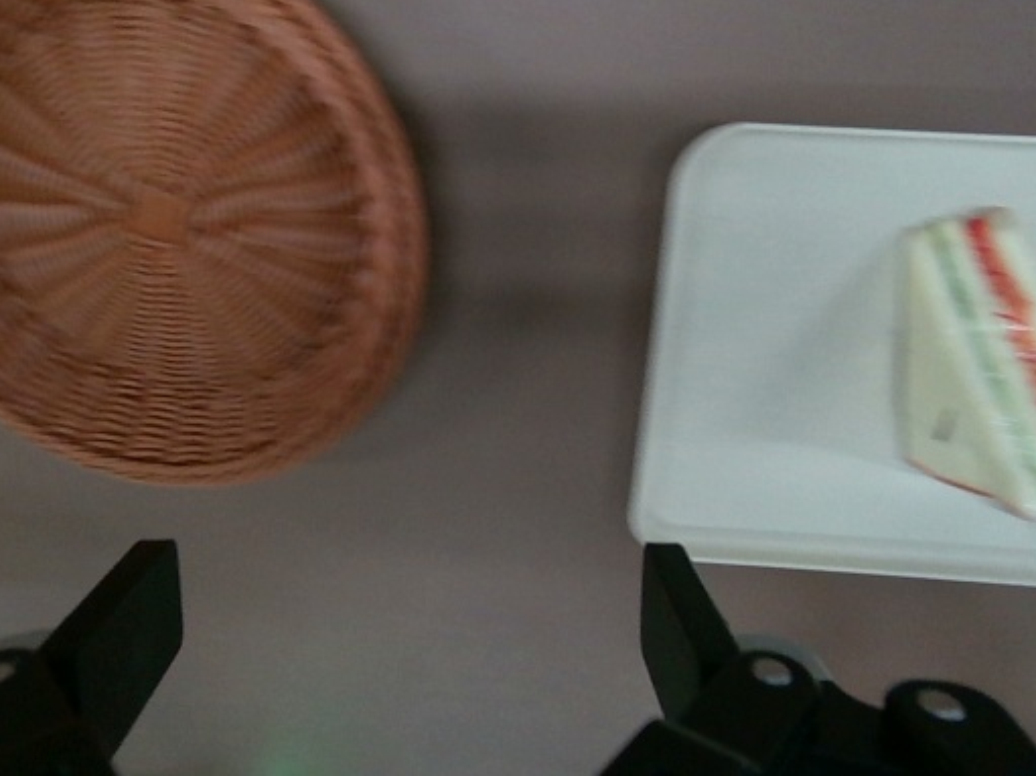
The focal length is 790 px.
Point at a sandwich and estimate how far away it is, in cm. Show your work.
Location: (998, 373)
Opposite edges: (928, 221), (1027, 517)
Span in the image = √((1027 − 928)² + (517 − 221)²) = 312 px
Physical span ≈ 14.9 cm
Distance from the camera = focal length × physical span ÷ span in the image = 790 × 14.9 ÷ 312 = 37.7 cm
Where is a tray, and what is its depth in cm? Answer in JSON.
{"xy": [775, 331], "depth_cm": 43.2}
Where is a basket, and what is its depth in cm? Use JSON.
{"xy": [128, 191], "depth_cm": 42.0}
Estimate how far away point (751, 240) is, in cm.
41.3
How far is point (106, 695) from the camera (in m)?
0.118
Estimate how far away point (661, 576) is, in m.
0.130
